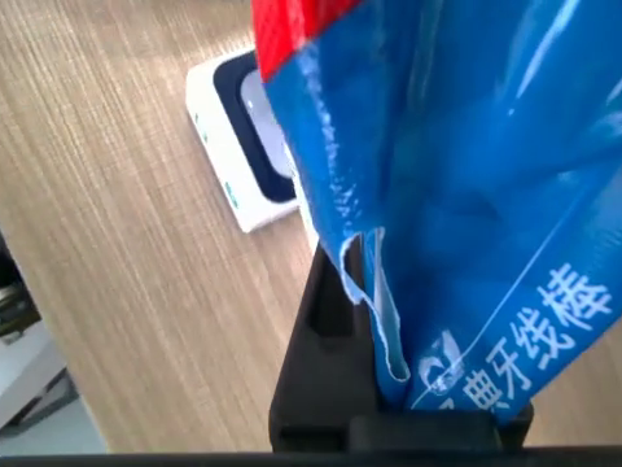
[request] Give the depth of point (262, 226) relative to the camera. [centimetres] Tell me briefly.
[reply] The distance from the camera to point (262, 226) is 28.0 centimetres.
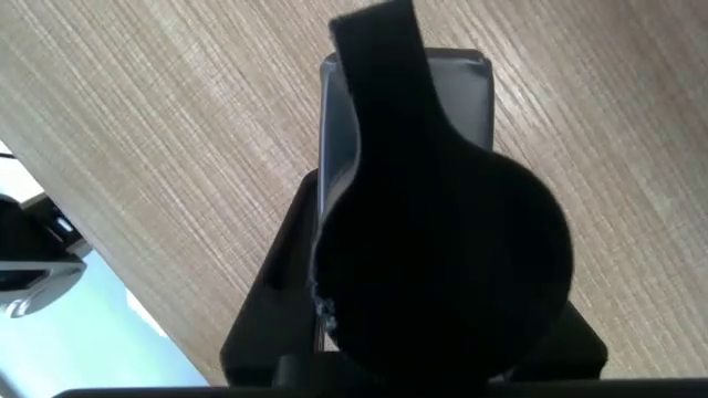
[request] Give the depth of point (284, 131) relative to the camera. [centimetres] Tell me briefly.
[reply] The distance from the camera to point (284, 131) is 17.6 centimetres.
